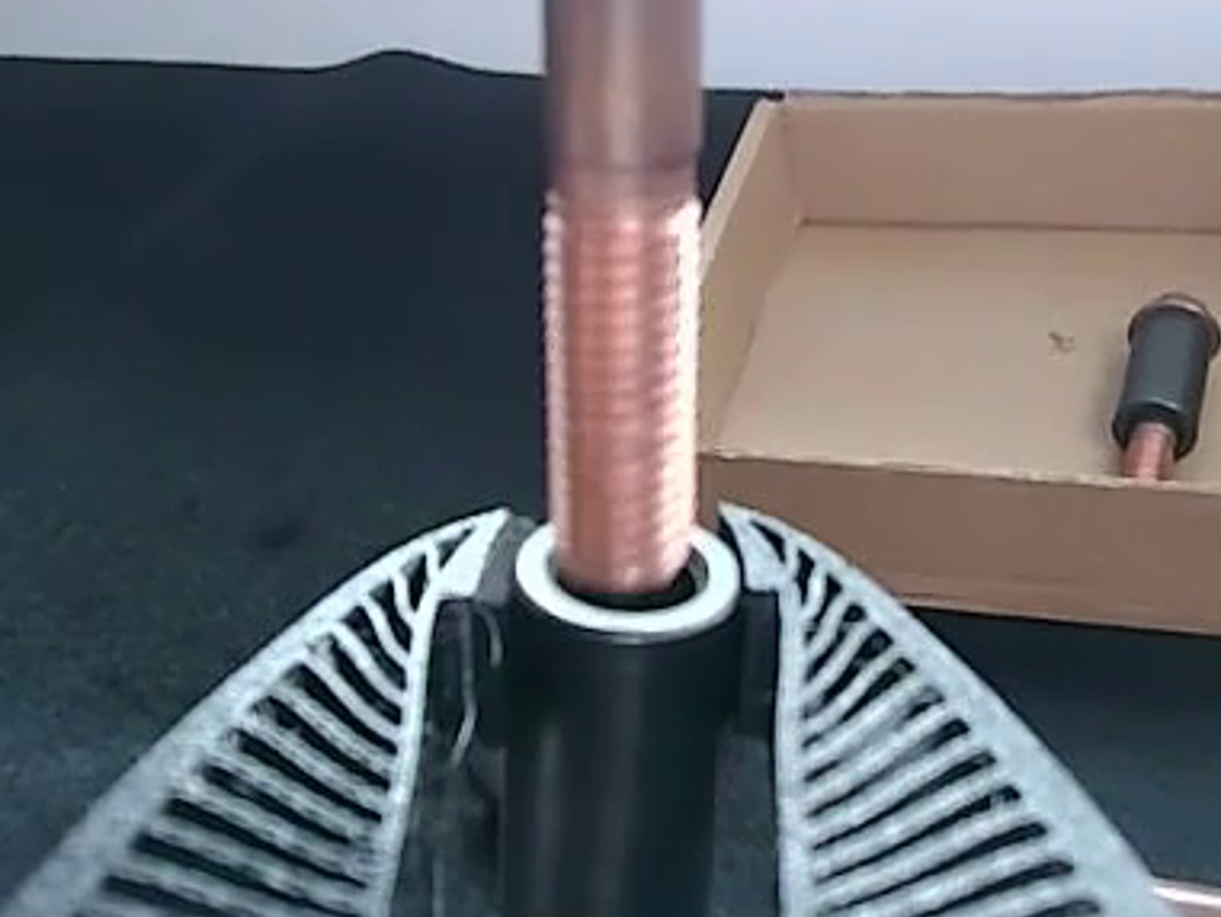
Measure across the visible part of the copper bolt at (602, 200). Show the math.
Physical size ≈ 1.1 cm
Edges: (549, 200), (697, 200)
Size in pixels = 697 - 549 = 148 px
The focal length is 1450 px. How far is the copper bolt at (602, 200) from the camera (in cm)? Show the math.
Distance from the camera = focal length × physical size / size in pixels = 1450 × 1.1 / 148 = 10.8 cm
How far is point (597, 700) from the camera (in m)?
0.115
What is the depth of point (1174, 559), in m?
0.275
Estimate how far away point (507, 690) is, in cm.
12.0
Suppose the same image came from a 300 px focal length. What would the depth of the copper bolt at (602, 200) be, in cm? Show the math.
Distance from the camera = focal length × physical size / size in pixels = 300 × 1.1 / 148 = 2.2 cm
